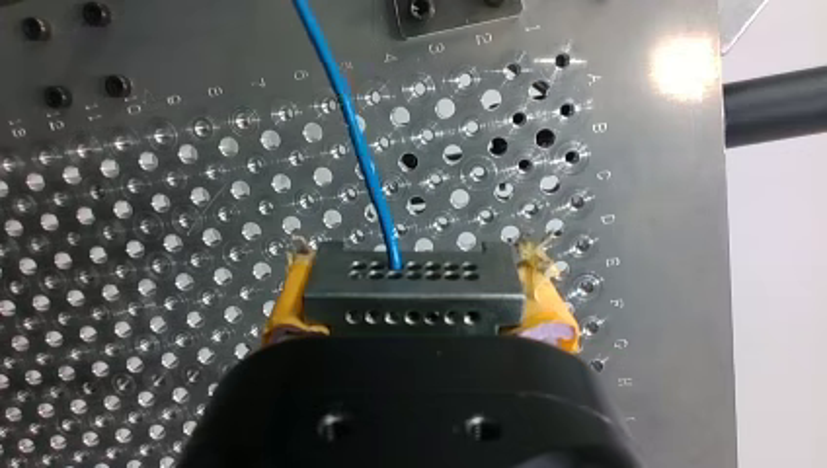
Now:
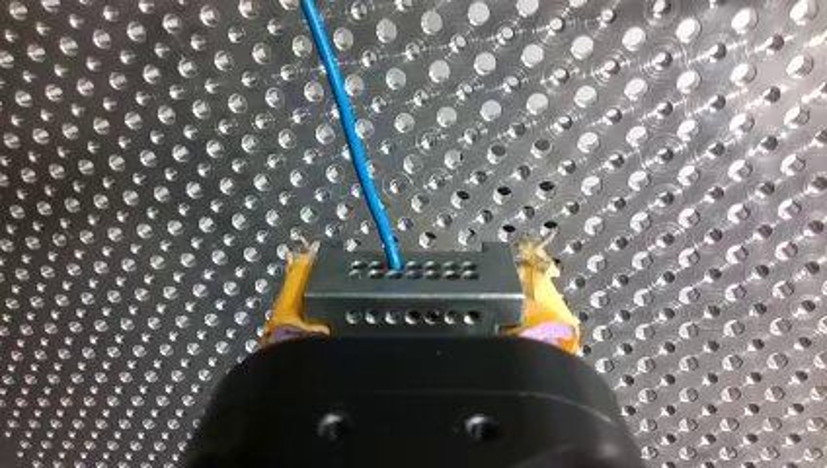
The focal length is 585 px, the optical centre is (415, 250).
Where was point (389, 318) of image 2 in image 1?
moved
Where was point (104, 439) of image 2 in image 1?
out of view
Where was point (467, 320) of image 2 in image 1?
moved
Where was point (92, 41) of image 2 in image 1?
out of view
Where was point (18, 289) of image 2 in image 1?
out of view
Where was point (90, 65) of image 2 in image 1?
out of view
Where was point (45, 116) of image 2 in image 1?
out of view
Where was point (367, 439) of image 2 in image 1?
on the gripper
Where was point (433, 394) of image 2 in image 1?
on the gripper
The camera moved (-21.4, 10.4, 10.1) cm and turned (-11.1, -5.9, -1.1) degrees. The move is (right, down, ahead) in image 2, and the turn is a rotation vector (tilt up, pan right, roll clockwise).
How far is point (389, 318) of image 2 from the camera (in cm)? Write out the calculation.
Match in image 1: it moved, so can't triangulate
Depth ≈ 11.1 cm
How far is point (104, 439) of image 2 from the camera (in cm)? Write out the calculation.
Match in image 1: out of view, so can't triangulate
Depth ≈ 41.8 cm
